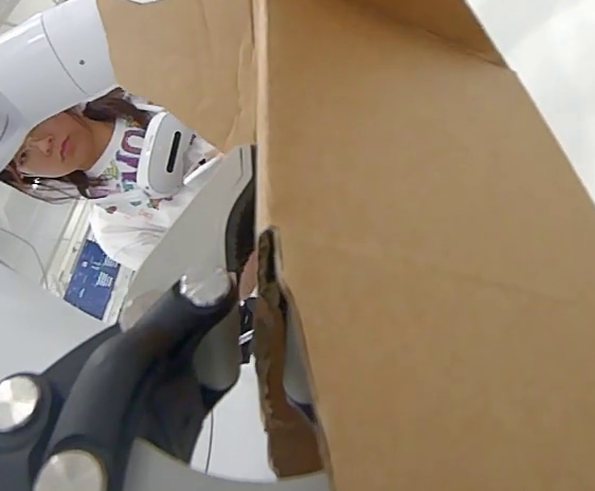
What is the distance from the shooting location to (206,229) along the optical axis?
99mm

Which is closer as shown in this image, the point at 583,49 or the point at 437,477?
the point at 437,477

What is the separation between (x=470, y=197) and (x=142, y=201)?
886 millimetres

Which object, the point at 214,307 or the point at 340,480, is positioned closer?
the point at 340,480

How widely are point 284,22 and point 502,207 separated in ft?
0.188

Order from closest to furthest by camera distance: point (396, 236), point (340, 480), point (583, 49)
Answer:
point (340, 480), point (396, 236), point (583, 49)

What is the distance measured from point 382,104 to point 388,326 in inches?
1.88

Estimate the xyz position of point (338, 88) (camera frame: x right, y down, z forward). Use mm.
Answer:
(8, -30, 94)

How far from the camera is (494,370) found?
0.236 ft

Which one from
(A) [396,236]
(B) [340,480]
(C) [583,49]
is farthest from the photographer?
(C) [583,49]

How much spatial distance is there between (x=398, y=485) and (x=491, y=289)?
0.033 meters

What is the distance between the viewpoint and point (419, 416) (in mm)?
64

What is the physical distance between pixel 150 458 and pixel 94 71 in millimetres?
460

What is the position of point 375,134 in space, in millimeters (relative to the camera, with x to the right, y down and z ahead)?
(14, -20, 90)

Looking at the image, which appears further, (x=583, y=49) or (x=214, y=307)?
(x=583, y=49)

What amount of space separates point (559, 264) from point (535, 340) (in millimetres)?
20

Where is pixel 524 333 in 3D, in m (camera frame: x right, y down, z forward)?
(0.033, 0.013, 0.078)

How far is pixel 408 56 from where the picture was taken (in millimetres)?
113

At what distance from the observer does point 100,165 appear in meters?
0.915

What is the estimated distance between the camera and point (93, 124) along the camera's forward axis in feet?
2.936

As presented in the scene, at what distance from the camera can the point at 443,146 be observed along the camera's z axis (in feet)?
0.316

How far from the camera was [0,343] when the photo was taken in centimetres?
37.7

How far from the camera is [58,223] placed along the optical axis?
4.549 m
